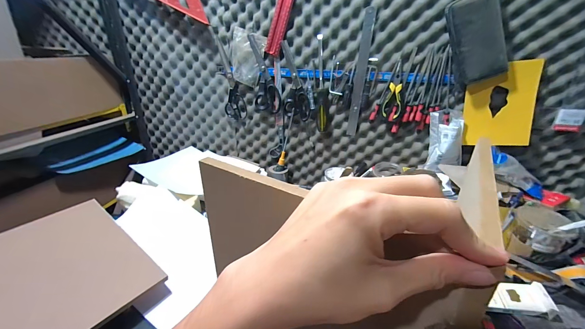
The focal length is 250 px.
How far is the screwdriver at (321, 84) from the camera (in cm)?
71.5
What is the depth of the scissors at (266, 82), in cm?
74.6
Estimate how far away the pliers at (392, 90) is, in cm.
66.8
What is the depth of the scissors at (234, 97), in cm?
78.2
